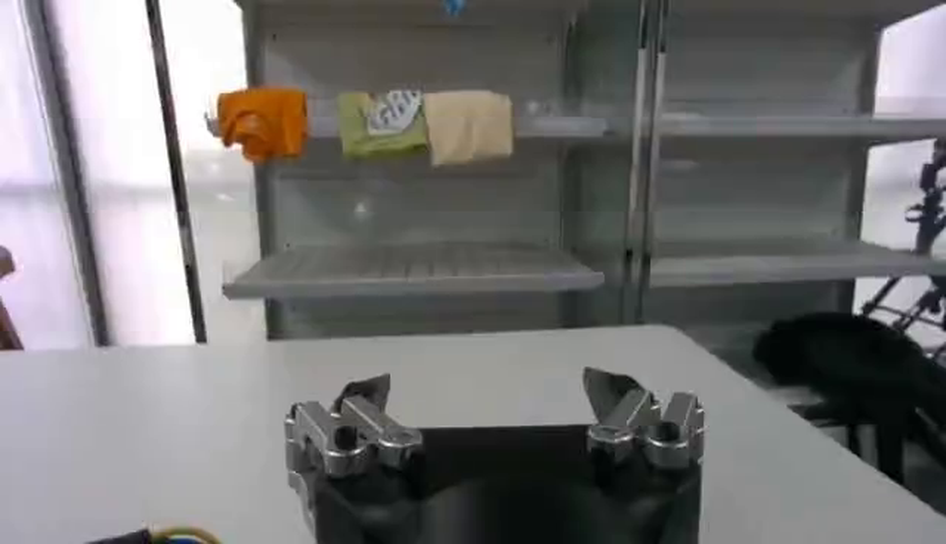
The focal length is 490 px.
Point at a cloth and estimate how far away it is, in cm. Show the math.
Pixel: (467, 114)
Endpoints: (427, 129), (511, 122)
Size in the image = sqrt((511 - 427)^2 + (129 - 122)^2) = 84 px
Physical size: about 19.0 cm
Depth = focal length * physical size / size in the image = 490 * 19.0 / 84 = 110.8 cm
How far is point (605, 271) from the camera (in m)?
1.238
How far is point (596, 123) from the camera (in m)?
1.152
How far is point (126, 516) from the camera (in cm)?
31.6
